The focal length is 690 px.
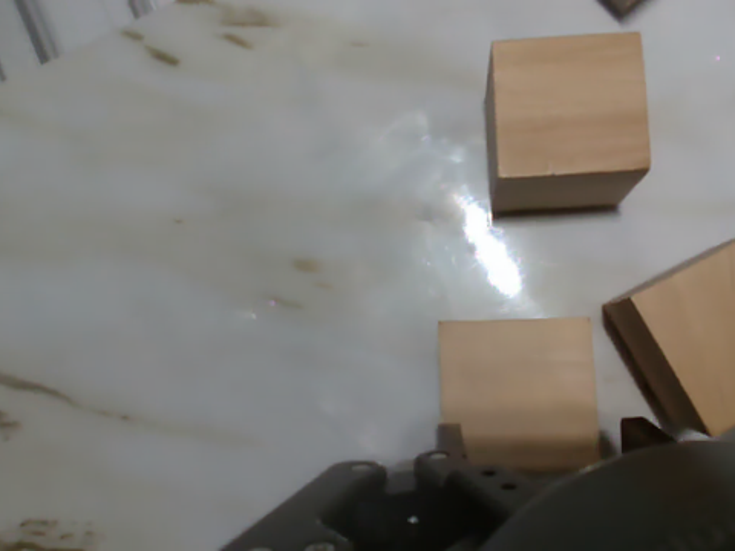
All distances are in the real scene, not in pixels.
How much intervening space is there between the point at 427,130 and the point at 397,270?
0.192 feet

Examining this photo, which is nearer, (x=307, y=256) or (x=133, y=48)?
(x=307, y=256)

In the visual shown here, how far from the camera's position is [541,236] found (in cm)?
27.1

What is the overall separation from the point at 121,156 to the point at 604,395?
21.7 centimetres

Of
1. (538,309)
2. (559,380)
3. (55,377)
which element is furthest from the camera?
(55,377)

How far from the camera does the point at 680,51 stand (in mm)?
272

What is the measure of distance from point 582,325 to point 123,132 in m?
0.202

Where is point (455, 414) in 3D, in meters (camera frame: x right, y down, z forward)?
(0.028, 0.044, 0.219)

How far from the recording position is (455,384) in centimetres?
22.1

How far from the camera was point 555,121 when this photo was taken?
0.226 m

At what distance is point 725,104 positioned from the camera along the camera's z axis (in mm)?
267

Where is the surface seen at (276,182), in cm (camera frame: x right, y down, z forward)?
(-3.7, -3.8, 28.7)

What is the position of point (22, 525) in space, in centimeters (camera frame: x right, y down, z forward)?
(-13.4, 9.8, 28.2)

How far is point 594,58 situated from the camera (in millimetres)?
227

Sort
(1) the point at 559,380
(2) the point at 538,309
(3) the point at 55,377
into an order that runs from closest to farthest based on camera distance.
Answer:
1. (1) the point at 559,380
2. (2) the point at 538,309
3. (3) the point at 55,377

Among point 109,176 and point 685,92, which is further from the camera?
point 109,176

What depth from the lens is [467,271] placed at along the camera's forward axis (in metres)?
0.273

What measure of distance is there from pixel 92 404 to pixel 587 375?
192 mm

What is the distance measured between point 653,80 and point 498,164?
0.094 meters

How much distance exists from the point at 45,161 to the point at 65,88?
0.032 m

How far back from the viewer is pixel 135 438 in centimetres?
28.1

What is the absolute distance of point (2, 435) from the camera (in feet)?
0.945

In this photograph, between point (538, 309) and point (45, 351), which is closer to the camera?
point (538, 309)
